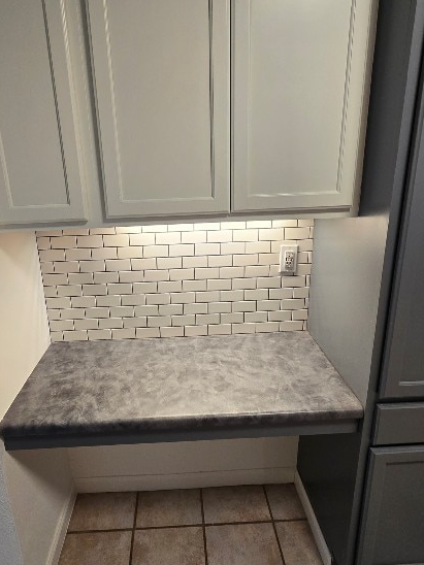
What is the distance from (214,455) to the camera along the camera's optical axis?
1.95m

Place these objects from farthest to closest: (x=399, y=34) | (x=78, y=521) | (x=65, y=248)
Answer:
1. (x=78, y=521)
2. (x=65, y=248)
3. (x=399, y=34)

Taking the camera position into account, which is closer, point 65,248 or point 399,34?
point 399,34

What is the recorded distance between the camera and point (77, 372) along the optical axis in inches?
57.3

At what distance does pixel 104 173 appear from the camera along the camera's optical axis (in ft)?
3.48

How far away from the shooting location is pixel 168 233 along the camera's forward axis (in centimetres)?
149

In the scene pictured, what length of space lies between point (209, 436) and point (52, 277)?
0.91 meters

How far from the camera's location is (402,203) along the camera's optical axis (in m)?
1.02

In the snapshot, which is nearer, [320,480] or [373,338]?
[373,338]

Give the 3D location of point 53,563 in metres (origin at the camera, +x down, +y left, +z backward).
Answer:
(1.16, 0.68, -1.59)

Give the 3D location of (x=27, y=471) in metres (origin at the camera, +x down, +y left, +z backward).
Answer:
(0.70, 0.70, -1.37)

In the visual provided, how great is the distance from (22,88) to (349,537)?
1875 mm

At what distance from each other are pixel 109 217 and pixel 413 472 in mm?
1337

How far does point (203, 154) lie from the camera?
1.08m

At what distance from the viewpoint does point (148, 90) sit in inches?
38.7

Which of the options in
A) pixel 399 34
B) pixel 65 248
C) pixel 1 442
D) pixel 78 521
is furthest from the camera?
pixel 78 521

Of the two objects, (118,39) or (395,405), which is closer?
(118,39)

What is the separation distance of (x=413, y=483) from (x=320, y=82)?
53.8 inches

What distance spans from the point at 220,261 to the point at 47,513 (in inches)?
50.9

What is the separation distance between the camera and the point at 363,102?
1079 millimetres

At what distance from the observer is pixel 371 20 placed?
99 cm

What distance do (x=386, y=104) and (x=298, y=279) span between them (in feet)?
2.69

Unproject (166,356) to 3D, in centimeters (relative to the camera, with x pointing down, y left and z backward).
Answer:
(31, 21, -158)
